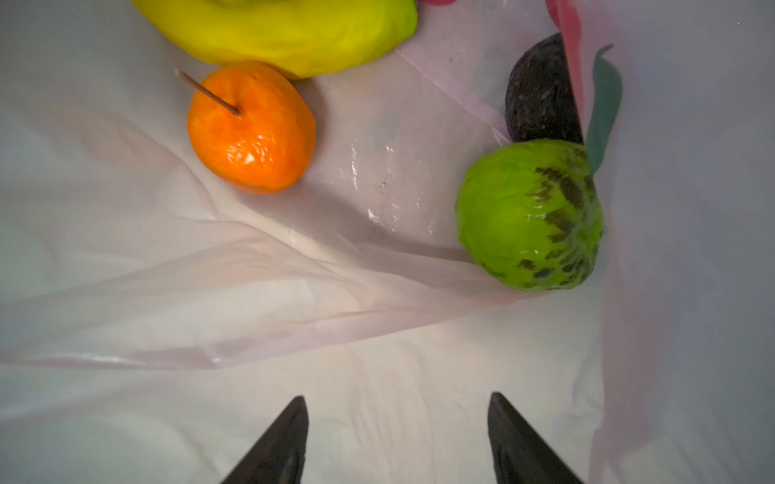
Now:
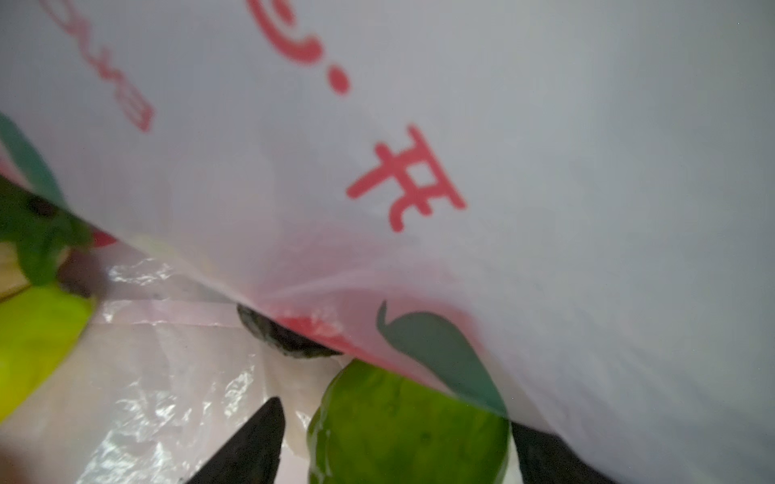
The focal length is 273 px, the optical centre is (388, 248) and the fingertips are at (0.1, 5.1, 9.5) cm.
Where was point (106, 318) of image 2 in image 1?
[402, 55]
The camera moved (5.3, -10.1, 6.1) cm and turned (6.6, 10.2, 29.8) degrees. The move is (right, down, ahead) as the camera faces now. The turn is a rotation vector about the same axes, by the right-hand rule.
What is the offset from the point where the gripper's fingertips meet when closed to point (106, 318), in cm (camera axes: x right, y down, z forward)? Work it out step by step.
Same point in image 1: (402, 55)
Lens distortion: small, but non-square pixels can throw off triangulation
Depth: about 11.7 cm
Right of the camera: about -12.2 cm
Down from the camera: about 2.8 cm
Offset = (right, down, depth) - fingertips = (-12.2, 2.8, 11.7) - (0.1, 5.1, 9.5) = (-12.3, -2.3, 2.2) cm
Between the fingers? no
